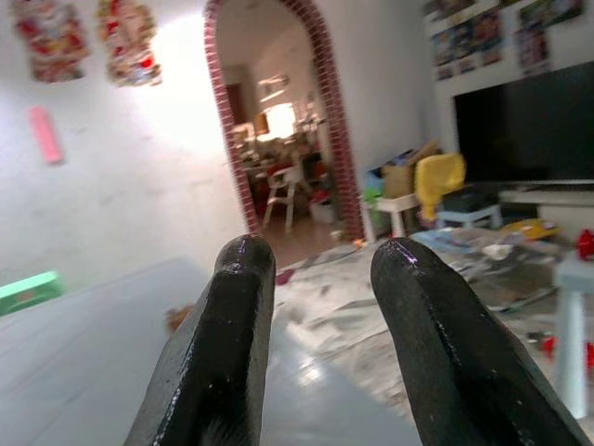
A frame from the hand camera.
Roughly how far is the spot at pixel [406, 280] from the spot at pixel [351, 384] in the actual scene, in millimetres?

282

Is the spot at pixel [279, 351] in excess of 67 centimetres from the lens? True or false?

False

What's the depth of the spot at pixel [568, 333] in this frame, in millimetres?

1009

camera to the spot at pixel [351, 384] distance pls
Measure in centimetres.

33.0

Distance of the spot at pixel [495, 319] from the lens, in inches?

2.7

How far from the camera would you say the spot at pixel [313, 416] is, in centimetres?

30.3

